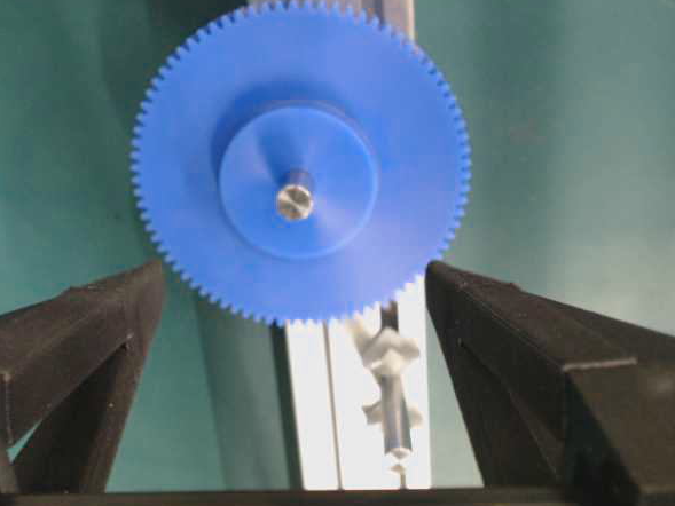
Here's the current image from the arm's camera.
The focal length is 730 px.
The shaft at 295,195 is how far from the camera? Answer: 9.1 inches
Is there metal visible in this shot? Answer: Yes, there is
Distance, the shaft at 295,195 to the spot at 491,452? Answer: 4.8 inches
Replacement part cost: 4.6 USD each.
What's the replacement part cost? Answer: 4.6 USD each
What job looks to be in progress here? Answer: Probably fitting or removing a gear
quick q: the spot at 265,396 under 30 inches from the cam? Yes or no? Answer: Yes
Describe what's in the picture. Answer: A large blue toothed gear sits on a metal shaft above a silver rail, with dark gripper fingers on either side and a green surface behind.
